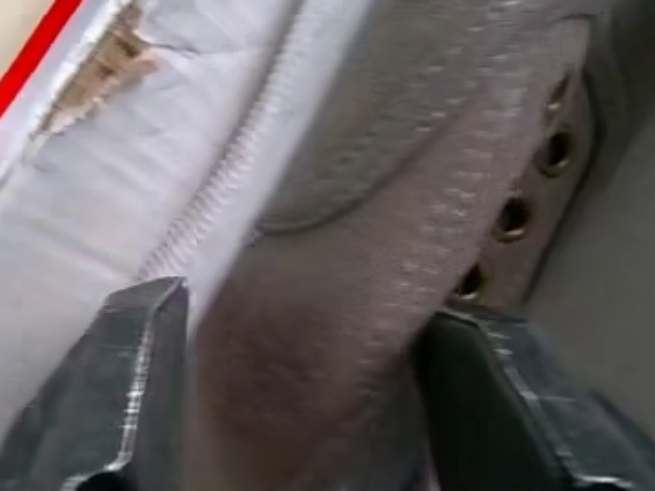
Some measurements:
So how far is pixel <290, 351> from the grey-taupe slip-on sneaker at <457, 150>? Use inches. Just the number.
1.3
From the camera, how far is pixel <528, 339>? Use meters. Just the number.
0.082
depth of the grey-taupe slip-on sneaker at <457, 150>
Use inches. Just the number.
3.6
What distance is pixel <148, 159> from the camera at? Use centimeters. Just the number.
8.9
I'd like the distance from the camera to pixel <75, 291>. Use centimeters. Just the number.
8.9
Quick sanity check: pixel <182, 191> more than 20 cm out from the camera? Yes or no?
no
